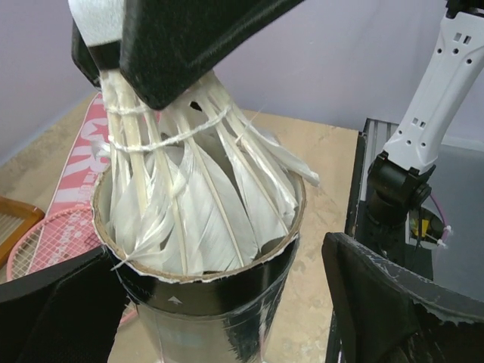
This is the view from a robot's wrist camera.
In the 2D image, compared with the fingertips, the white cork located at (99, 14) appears higher.
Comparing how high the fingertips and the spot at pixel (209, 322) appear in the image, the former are higher.
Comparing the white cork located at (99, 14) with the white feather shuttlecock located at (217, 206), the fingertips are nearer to the white feather shuttlecock.
